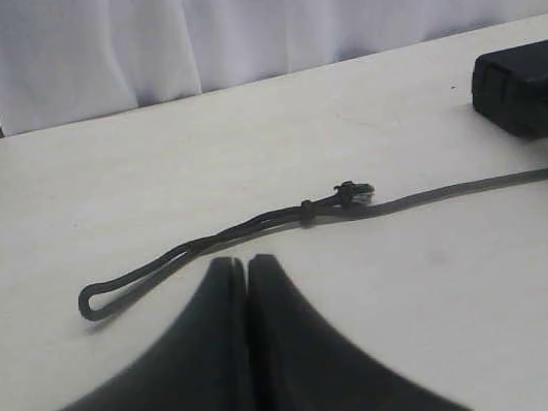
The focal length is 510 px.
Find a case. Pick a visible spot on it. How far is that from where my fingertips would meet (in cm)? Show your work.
Where the fingertips would meet: at (248, 315), depth ≈ 12.0 cm
Case: at (527, 91), depth ≈ 44.4 cm
Ahead = object depth − fingertip depth = 44.4 − 12.0 = 32.4 cm
Right of the fingertips ≈ 24.6 cm
Down from the fingertips ≈ -10.9 cm
Straight-line distance = √(ahead² + right² + down²) = √(32.4² + 24.6² + (-10.9)²) = 42.1 cm
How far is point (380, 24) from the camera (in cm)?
69.1
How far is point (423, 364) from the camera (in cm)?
30.1
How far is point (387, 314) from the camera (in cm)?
33.5
